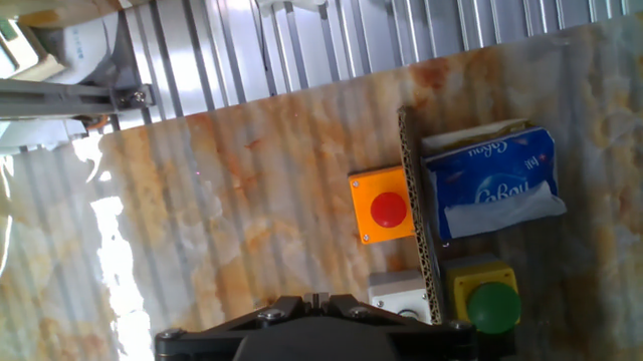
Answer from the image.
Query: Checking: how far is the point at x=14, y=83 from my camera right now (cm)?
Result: 37 cm.
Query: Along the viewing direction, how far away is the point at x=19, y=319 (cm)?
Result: 60 cm.
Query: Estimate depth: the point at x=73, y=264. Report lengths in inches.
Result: 23 in.
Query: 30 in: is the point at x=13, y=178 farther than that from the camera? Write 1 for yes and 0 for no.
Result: 0
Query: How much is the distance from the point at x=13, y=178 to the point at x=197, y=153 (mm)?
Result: 234 mm.
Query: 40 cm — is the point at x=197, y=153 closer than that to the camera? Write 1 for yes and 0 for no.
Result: 0
